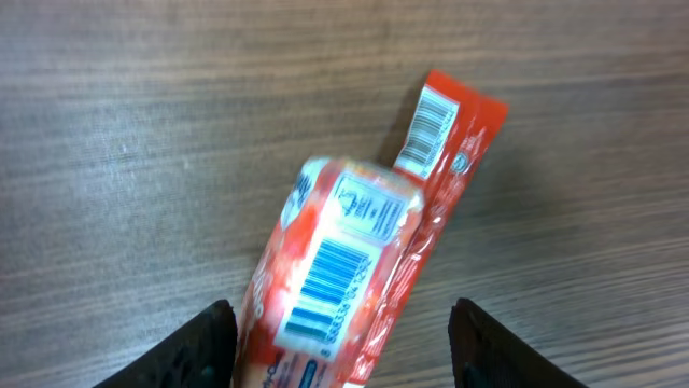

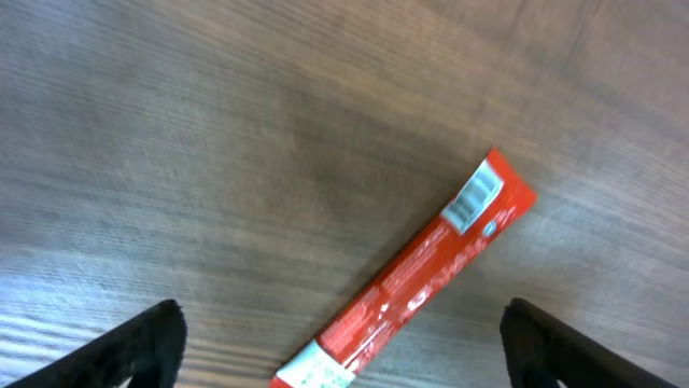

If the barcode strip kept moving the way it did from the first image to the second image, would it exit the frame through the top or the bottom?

the bottom

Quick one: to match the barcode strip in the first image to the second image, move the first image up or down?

down

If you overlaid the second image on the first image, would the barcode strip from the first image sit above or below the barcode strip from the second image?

above

